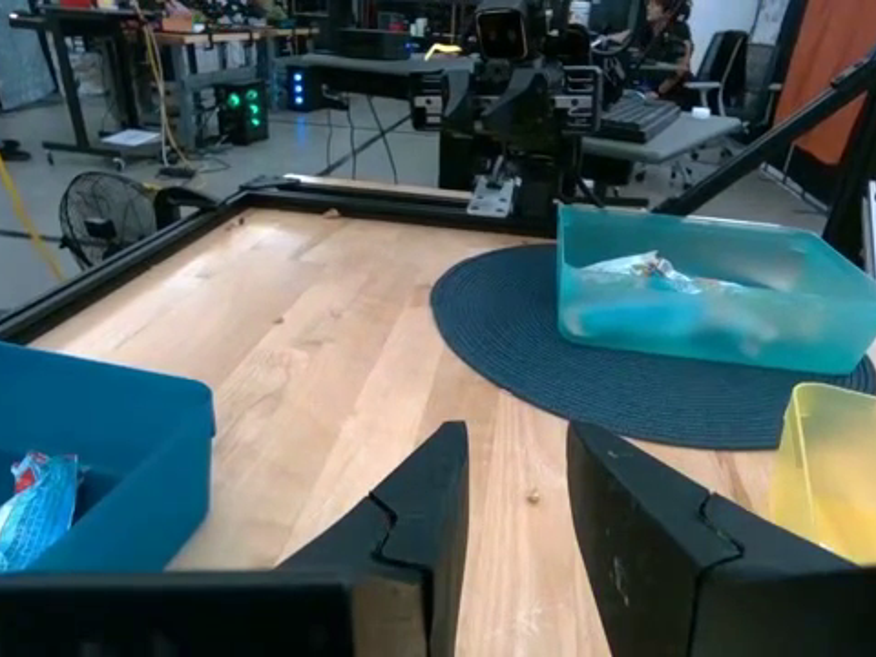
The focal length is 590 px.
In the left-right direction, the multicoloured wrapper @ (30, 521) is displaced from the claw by 19.3 cm to the left.
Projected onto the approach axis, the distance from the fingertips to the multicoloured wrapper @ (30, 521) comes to 10.9 cm.
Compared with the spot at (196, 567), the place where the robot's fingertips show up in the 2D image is higher.
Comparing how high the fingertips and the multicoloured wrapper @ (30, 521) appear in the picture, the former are higher.
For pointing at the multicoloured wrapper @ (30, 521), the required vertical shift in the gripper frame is down.
